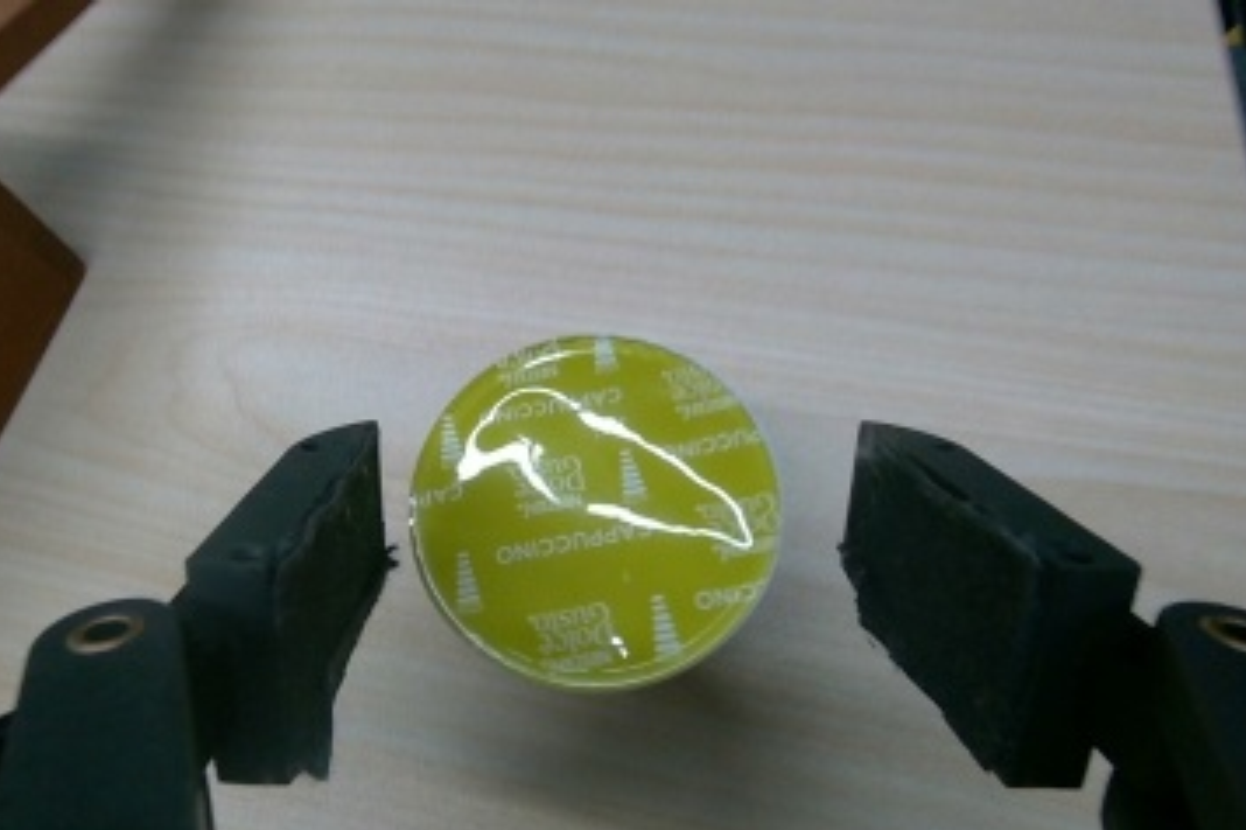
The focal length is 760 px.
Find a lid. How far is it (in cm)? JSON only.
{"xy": [596, 499], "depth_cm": 10.9}
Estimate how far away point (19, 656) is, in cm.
14.4
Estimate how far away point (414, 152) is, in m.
0.19
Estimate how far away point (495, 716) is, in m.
0.13
